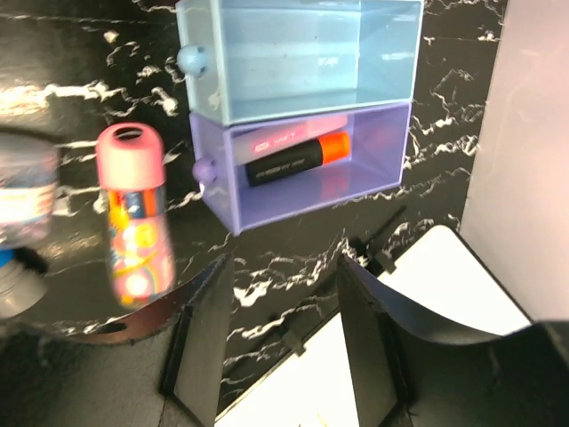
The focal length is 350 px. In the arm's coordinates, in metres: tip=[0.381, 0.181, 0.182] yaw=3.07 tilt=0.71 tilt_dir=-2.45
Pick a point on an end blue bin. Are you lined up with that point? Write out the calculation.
End blue bin: at (260, 60)
Where the gripper would land, going straight down: (175, 171)
Offset right in the picture ≈ 0.078 m
Offset up in the picture ≈ 0.084 m
Picture right, in the arm's axes = (cos(yaw), sin(yaw)) = (cos(3.07), sin(3.07)) = (-0.997, 0.072)
Picture up, in the arm's axes = (-sin(yaw), cos(yaw)) = (-0.072, -0.997)
Move = offset right * picture right + offset up * picture up = 0.078 * (-0.997, 0.072) + 0.084 * (-0.072, -0.997) = (-0.084, -0.078) m
Target = tip + move = (0.381, 0.181) + (-0.084, -0.078) = (0.297, 0.103) m
Distance to move = sqrt((-0.084)^2 + (-0.078)^2) = 0.115 m
Lined up (within 0.02 m)? 0.115 >= 0.02, so no
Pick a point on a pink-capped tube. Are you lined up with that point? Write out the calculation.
Pink-capped tube: at (129, 147)
Where the gripper would land, going straight down: (175, 171)
Offset right in the picture ≈ -0.035 m
Offset up in the picture ≈ 0.032 m
Picture right, in the arm's axes = (cos(yaw), sin(yaw)) = (cos(3.07), sin(3.07)) = (-0.997, 0.072)
Picture up, in the arm's axes = (-sin(yaw), cos(yaw)) = (-0.072, -0.997)
Move = offset right * picture right + offset up * picture up = -0.035 * (-0.997, 0.072) + 0.032 * (-0.072, -0.997) = (0.033, -0.034) m
Target = tip + move = (0.381, 0.181) + (0.033, -0.034) = (0.414, 0.147) m
Distance to move = sqrt(0.033^2 + (-0.034)^2) = 0.047 m
Lined up (within 0.02 m)? 0.047 >= 0.02, so no
